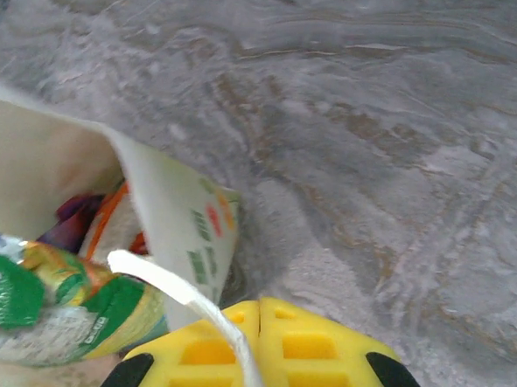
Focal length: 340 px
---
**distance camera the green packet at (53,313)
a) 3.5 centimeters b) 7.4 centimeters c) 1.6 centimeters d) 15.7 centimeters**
d

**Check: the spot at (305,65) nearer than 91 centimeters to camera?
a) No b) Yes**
b

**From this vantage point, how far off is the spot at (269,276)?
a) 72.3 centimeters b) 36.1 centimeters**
b

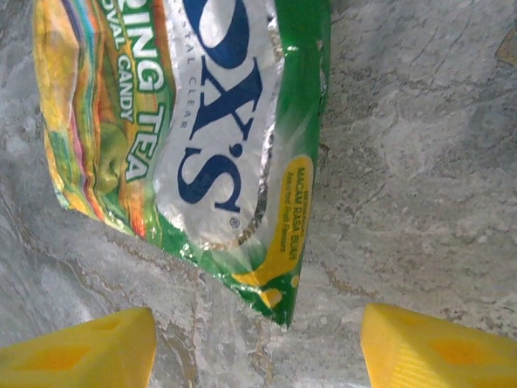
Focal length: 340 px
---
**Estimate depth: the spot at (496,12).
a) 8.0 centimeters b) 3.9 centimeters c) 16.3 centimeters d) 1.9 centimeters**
a

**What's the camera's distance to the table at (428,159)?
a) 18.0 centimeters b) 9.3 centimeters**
b

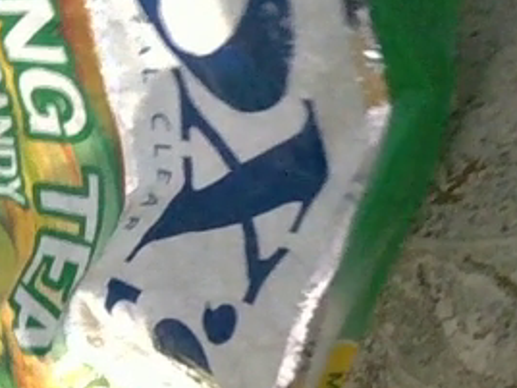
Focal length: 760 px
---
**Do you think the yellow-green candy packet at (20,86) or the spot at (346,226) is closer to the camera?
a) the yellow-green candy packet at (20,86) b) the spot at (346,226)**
b

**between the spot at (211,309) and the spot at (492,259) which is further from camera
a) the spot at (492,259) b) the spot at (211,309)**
a

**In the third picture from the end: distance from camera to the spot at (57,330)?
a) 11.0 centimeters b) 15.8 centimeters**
b

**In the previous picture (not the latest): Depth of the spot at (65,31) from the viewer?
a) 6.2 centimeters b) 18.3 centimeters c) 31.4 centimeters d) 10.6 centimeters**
d

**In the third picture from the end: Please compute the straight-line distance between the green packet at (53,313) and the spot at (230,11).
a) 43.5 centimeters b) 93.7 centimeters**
a

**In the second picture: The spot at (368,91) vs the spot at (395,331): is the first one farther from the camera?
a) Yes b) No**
a

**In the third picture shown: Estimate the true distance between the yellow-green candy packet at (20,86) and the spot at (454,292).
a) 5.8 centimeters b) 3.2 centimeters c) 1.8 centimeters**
a

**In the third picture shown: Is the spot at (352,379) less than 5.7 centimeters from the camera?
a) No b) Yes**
a

